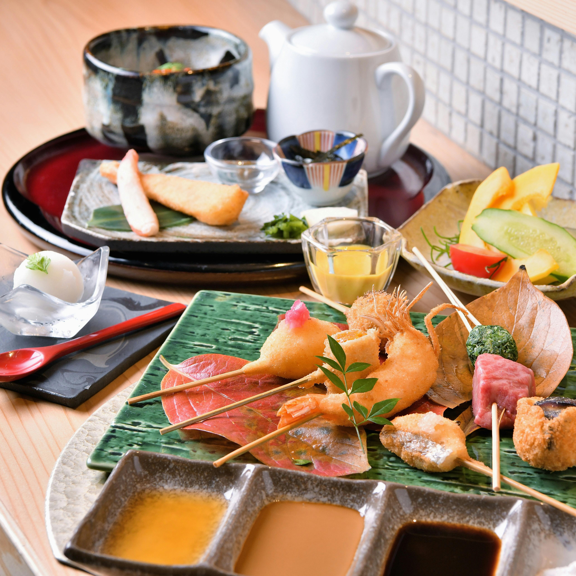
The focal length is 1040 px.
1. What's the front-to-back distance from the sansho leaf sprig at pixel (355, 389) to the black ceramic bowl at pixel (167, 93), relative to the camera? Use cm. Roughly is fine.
25 cm
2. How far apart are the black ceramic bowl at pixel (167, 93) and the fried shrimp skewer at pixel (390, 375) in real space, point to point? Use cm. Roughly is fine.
32 cm
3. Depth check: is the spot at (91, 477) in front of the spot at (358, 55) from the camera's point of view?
Yep
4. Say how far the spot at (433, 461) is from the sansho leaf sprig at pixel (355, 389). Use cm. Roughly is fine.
5 cm
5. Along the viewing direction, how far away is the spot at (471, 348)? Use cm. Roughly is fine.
52 cm
